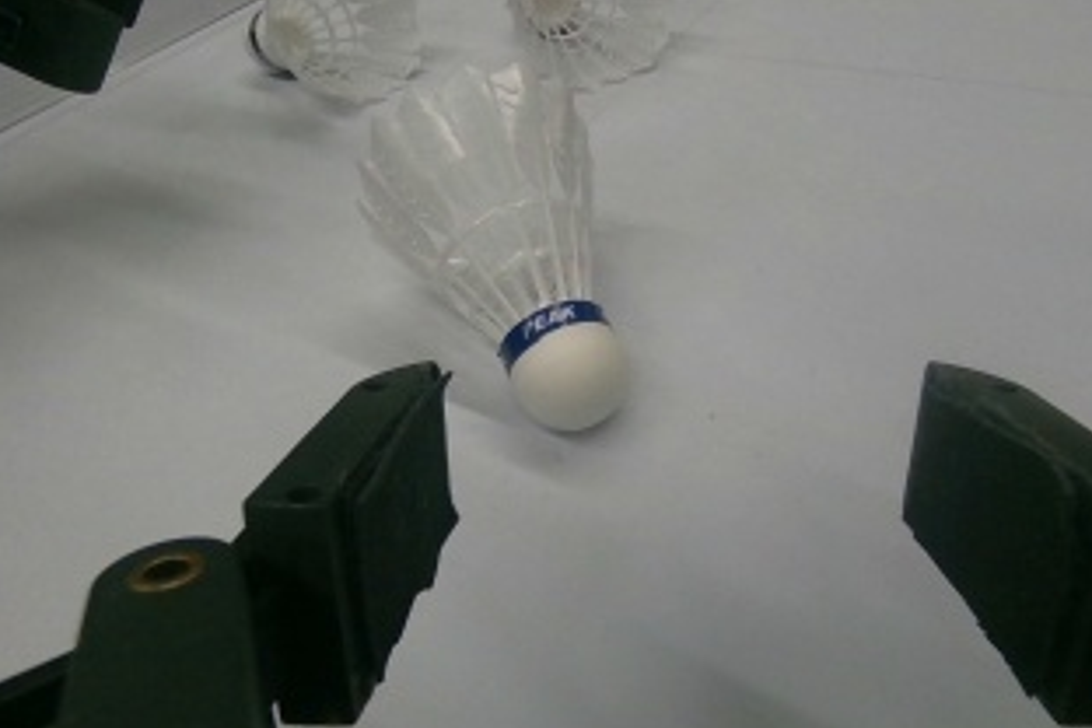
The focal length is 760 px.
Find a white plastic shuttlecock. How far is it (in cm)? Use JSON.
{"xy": [477, 169], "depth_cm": 17.0}
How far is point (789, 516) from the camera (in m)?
0.152
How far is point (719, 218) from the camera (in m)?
0.224
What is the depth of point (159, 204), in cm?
26.8
